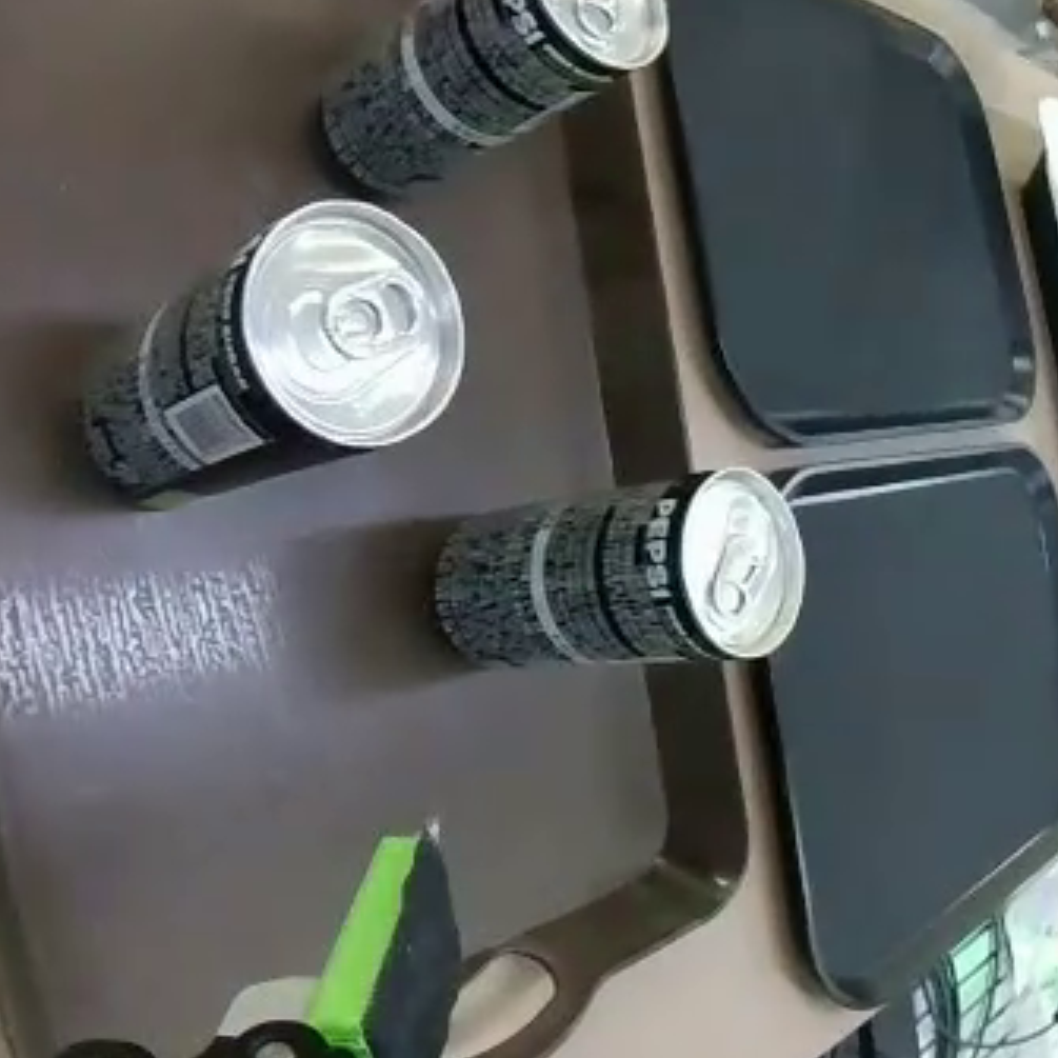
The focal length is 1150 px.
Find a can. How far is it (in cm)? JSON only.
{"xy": [671, 566], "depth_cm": 28.7}
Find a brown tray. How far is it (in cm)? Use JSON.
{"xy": [203, 699], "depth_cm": 30.4}
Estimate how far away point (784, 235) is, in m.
0.55
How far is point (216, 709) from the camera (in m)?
0.31
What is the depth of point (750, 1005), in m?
0.46
